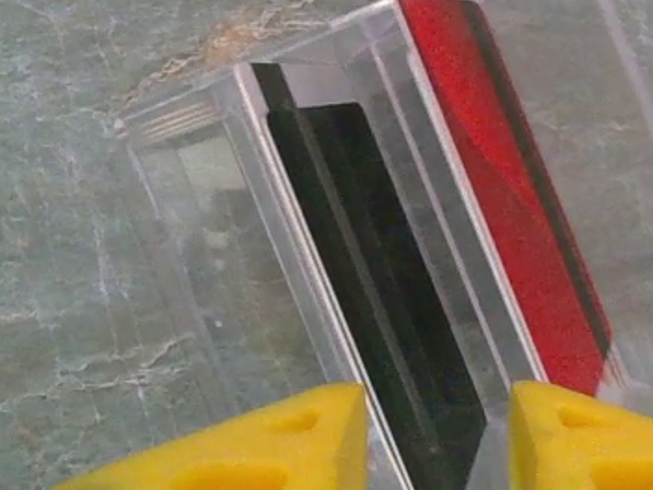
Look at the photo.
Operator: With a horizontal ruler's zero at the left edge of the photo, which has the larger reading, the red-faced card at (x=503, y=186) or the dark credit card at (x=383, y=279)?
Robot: The red-faced card
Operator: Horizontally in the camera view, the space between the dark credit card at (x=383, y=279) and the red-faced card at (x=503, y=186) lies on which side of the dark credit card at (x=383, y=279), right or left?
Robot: Right
